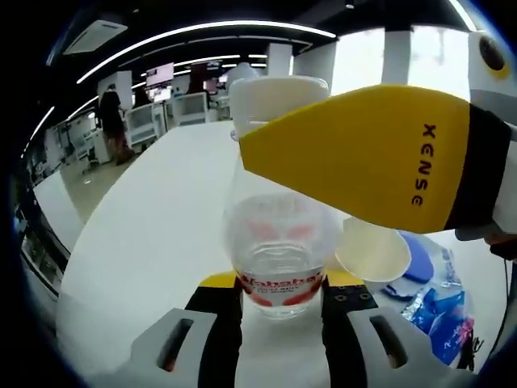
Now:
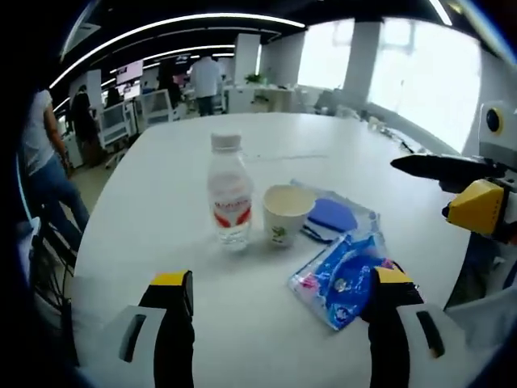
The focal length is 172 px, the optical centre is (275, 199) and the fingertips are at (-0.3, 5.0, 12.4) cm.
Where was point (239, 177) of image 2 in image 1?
[304, 208]
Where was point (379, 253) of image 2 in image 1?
[463, 312]
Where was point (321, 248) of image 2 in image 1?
[400, 308]
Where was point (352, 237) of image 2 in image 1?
[436, 292]
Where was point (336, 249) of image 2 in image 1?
[419, 309]
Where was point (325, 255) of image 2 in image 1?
[408, 316]
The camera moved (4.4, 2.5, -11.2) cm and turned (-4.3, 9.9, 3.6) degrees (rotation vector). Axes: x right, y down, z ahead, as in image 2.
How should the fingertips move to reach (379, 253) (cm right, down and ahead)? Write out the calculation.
In image 1: (463, 312)
Lens distortion: too large to triangulate
Estimated depth: about 21.5 cm
Right of the camera: about 15.6 cm
Down from the camera: about 8.0 cm
Offset = (right, down, depth) - fingertips = (15.6, 8.0, 21.5) - (-0.3, 5.0, 12.4) = (15.9, 3.0, 9.1) cm
Would closing now pinch that exact spot? no
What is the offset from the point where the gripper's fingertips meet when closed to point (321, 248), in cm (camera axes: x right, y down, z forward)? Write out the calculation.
In image 1: (400, 308)
Lens distortion: too large to triangulate
Estimated depth: about 27.5 cm
Right of the camera: about 7.7 cm
Down from the camera: about 8.2 cm
Offset = (right, down, depth) - fingertips = (7.7, 8.2, 27.5) - (-0.3, 5.0, 12.4) = (8.0, 3.2, 15.1) cm
Would closing now pinch that exact spot? no
